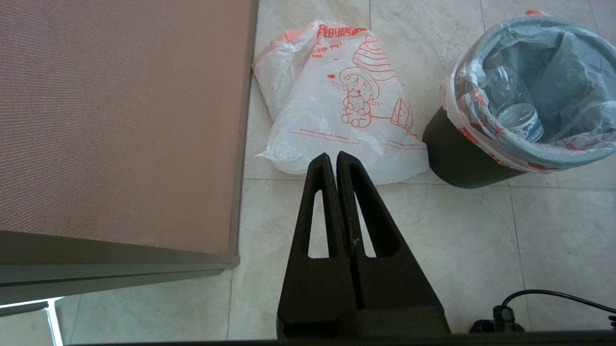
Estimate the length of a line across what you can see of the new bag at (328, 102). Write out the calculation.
Physical size ~ 31.2 cm
Opposite edges: (266, 106), (408, 99)
Size in the image = sqrt((408 - 266)**2 + (106 - 99)**2) = 142 px
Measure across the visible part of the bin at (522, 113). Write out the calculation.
Physical size ~ 24.2 cm
Opposite edges: (504, 22), (535, 172)
Size in the image = sqrt((535 - 504)**2 + (172 - 22)**2) = 153 px
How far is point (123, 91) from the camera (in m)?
0.253
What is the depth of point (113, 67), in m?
0.242
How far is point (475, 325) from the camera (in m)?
0.609
